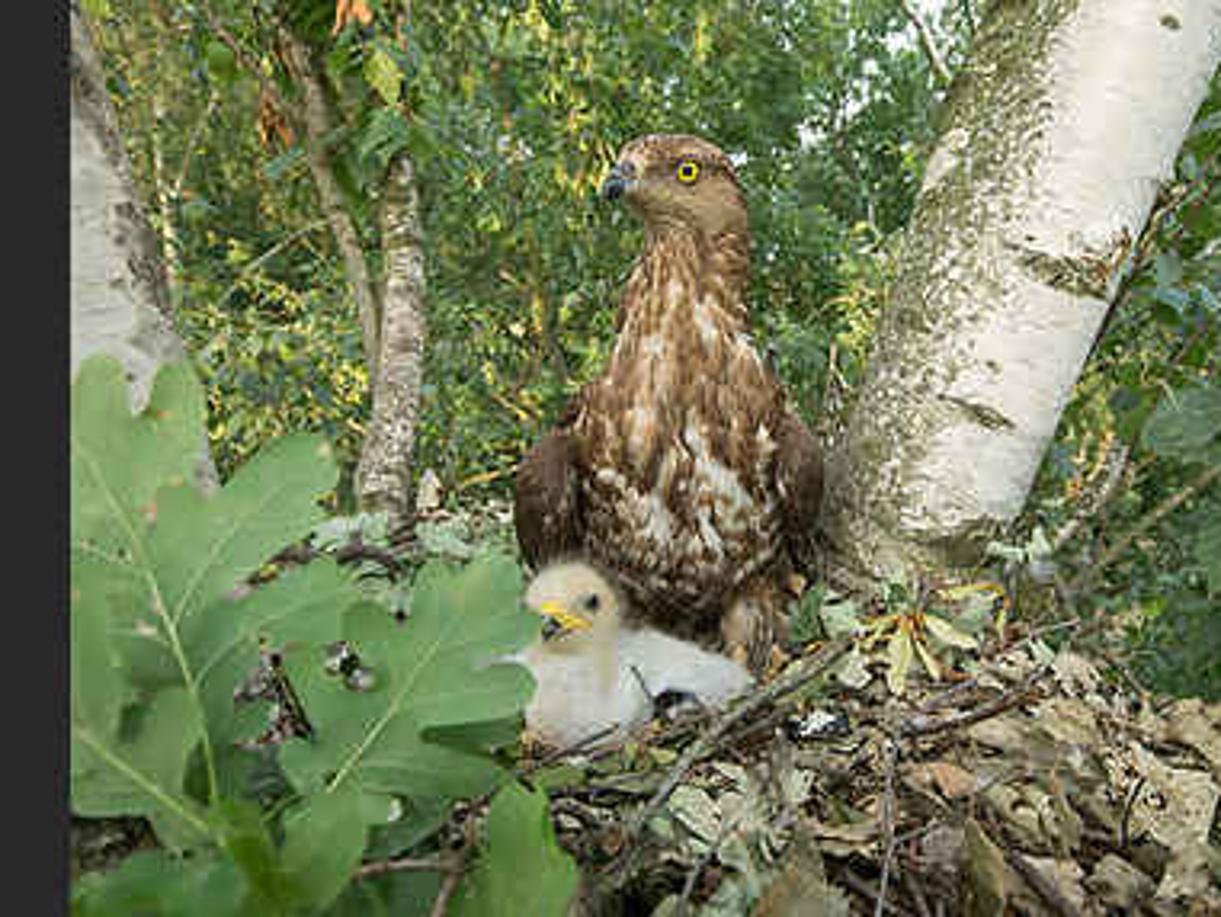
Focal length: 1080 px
The image puts the green leaf @ (418, 687) at a depth of 50.1cm.
